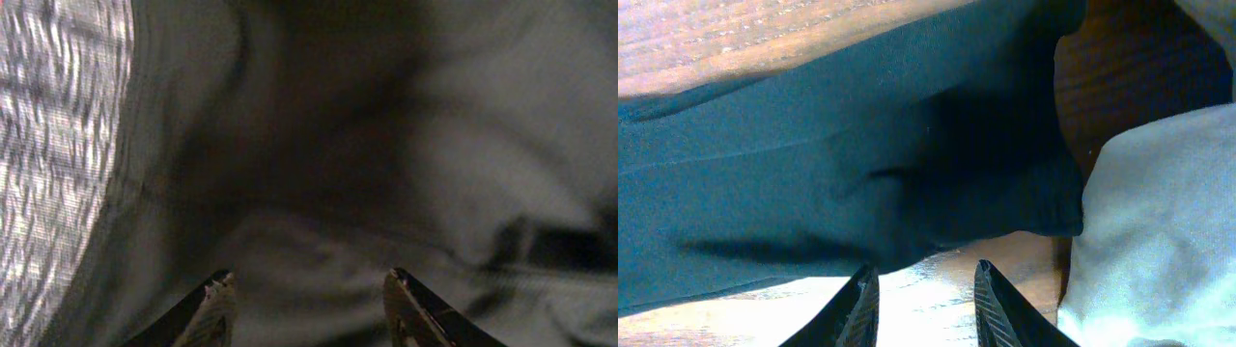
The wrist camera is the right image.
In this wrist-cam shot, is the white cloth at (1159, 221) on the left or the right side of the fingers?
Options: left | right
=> right
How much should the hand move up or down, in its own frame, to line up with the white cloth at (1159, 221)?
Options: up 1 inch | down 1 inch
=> up 1 inch
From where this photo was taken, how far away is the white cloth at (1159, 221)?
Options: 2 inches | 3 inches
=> 3 inches
